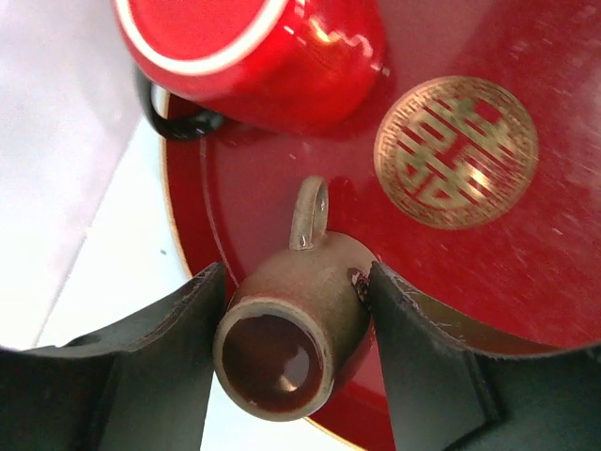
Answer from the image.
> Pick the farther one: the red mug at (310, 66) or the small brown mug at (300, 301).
The red mug
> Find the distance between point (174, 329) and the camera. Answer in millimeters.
89 mm
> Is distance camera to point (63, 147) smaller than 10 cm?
No
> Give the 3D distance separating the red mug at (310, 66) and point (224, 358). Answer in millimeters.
103 mm
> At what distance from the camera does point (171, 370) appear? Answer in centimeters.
8.7 cm
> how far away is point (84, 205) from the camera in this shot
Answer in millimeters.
261 mm
